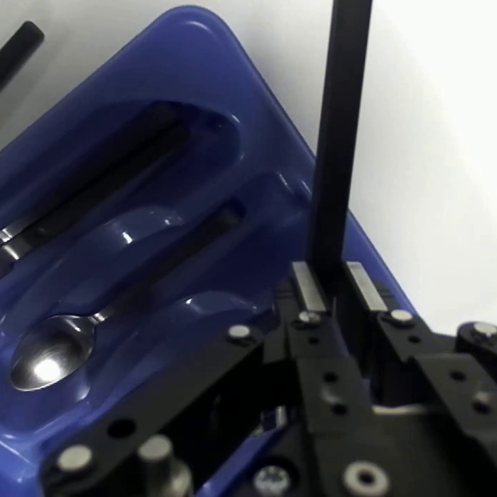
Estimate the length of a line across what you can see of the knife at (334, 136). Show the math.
Real size ≈ 1.2 cm
Edge pixels: (318, 135), (356, 139)
Size in pixels = √((356 − 318)² + (139 − 135)²) = 38 px
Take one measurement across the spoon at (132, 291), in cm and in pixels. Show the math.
Real size ≈ 17.8 cm
Edge pixels: (11, 381), (239, 213)
Size in pixels = √((239 − 11)² + (381 − 213)²) = 283 px
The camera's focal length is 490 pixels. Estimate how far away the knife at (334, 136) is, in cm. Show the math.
Depth = focal length × real size ÷ size in pixels = 490 × 1.2 ÷ 38 = 15.5 cm
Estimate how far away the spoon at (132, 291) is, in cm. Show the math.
Depth = focal length × real size ÷ size in pixels = 490 × 17.8 ÷ 283 = 30.8 cm
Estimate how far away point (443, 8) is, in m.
0.242
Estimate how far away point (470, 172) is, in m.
0.282
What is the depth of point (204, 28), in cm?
19.8
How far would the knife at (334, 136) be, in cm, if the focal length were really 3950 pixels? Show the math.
Depth = focal length × real size ÷ size in pixels = 3950 × 1.2 ÷ 38 = 124.7 cm
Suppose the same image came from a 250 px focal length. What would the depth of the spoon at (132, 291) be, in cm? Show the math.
Depth = focal length × real size ÷ size in pixels = 250 × 17.8 ÷ 283 = 15.7 cm
